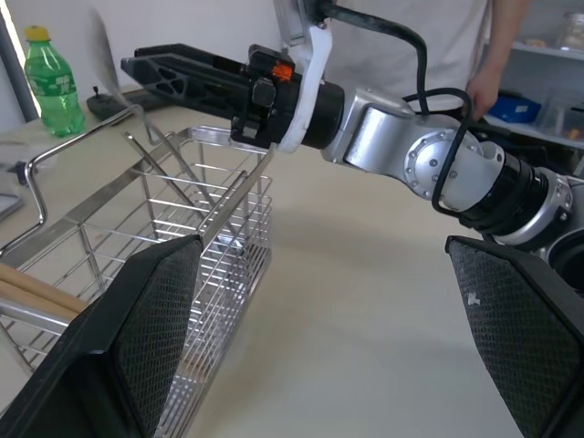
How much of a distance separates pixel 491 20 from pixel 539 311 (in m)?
1.075

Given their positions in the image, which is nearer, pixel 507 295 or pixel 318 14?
pixel 507 295

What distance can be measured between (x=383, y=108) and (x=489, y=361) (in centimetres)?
18.6

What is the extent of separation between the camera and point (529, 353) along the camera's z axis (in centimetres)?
6.8

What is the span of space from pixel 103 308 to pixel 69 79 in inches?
24.89

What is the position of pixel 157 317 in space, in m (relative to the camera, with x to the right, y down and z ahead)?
(-0.027, 0.019, 0.071)

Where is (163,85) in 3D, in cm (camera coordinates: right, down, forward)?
(-7.5, -7.9, 21.0)

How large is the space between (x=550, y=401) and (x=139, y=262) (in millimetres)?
82

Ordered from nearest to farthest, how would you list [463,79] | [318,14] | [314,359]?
[318,14] < [314,359] < [463,79]

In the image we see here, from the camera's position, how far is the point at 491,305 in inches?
3.21

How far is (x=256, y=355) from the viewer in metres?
0.290

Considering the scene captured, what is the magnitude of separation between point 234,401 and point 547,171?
0.282m

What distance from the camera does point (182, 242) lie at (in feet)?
0.301

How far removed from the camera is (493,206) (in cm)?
25.2

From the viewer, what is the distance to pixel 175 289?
0.082 m

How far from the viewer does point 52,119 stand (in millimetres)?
563

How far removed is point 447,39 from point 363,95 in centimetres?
83.8

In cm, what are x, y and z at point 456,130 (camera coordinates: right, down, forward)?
(10.7, -5.9, 23.5)

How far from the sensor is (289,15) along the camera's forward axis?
20.3 centimetres

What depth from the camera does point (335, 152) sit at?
0.247 meters

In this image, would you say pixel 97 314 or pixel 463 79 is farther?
pixel 463 79

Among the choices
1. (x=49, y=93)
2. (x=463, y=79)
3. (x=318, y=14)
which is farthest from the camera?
(x=463, y=79)

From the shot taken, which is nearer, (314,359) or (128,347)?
(128,347)
